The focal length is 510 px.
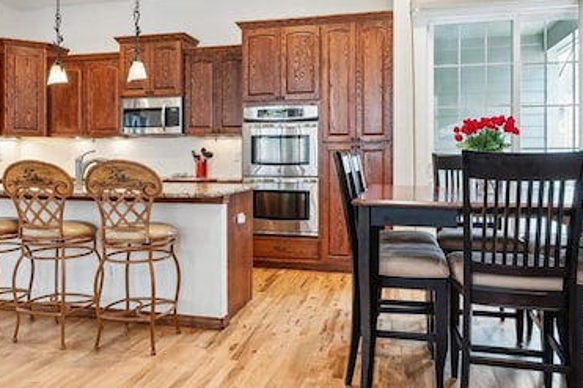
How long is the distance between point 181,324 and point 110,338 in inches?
17.1

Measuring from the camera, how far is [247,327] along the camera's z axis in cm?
325

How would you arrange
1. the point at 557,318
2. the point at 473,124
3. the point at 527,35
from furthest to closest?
the point at 527,35
the point at 473,124
the point at 557,318

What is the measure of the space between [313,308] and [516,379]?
4.78 feet

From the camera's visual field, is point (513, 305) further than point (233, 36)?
No

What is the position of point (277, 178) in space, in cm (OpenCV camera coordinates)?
(-14, -16, 485)

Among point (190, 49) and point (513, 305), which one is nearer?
point (513, 305)

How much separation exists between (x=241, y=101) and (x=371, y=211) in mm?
3279

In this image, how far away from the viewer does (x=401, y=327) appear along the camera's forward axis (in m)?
3.27

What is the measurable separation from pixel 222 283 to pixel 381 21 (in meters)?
2.84

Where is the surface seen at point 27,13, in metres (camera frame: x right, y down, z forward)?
(-3.29, -2.25, 6.07)

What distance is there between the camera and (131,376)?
250cm

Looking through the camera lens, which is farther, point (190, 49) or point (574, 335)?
point (190, 49)

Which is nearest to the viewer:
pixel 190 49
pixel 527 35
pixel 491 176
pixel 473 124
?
pixel 491 176

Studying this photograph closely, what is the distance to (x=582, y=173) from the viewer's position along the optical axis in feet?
6.15

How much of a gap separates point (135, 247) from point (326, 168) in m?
2.34

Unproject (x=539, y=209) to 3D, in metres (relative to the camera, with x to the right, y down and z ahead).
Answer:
(0.93, 0.05, 1.98)

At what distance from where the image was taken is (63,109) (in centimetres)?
560

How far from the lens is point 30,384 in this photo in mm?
2398

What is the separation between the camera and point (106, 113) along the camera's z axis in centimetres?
553

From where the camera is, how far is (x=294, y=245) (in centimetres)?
489

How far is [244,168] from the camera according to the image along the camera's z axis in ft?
16.3

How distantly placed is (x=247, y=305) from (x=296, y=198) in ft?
4.64
